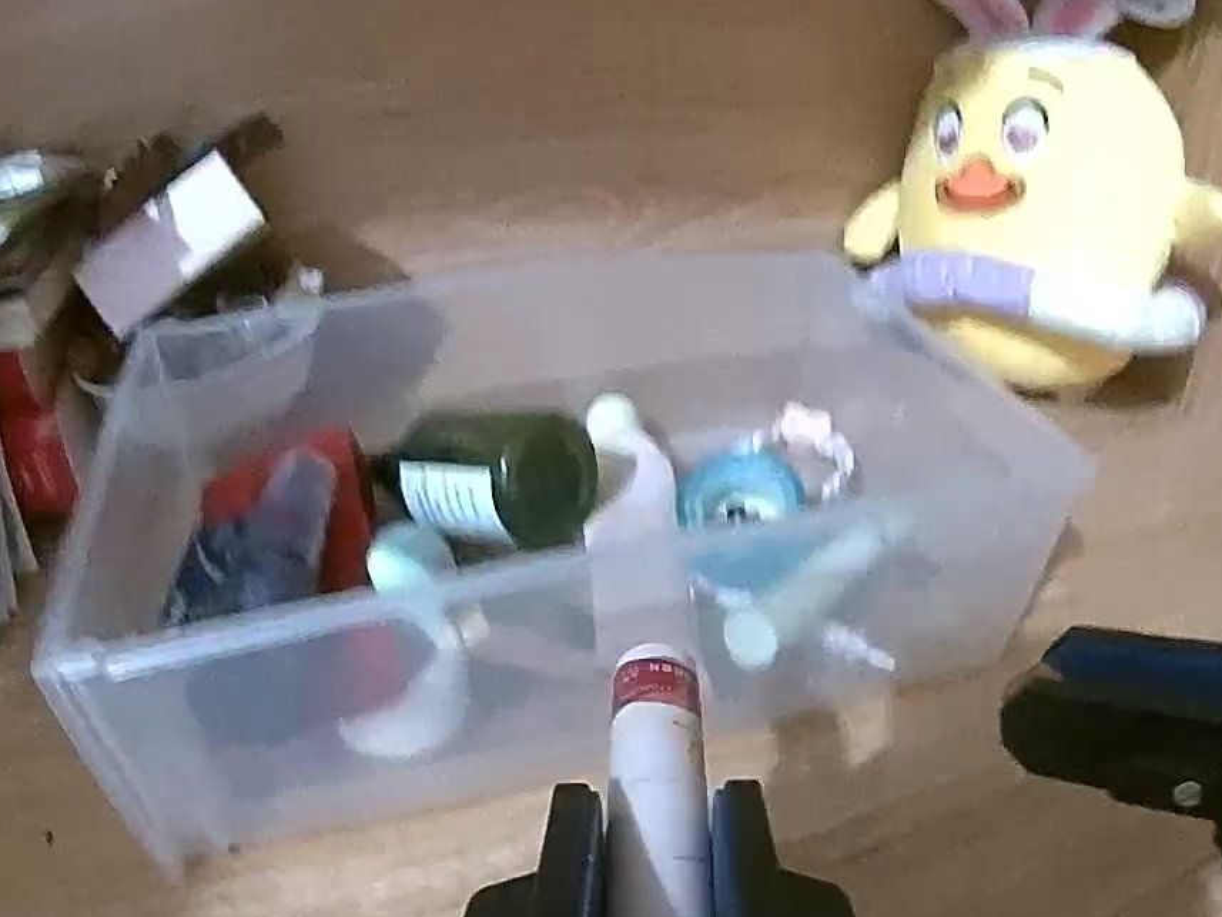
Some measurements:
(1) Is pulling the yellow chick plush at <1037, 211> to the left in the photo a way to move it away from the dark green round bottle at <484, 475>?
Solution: No.
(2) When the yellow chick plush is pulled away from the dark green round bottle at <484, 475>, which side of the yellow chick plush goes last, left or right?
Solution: Left.
